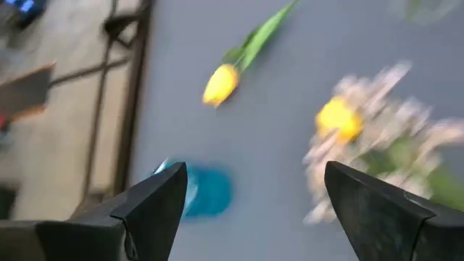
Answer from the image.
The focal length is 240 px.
Pointing the fingers straight at the yellow tulip at column 222, row 83 calls for a shift of 26 millimetres to the left and 12 millimetres up.
Counting only the direction the gripper points, the yellow tulip at column 222, row 83 is ahead of the jaw tips by 213 millimetres.
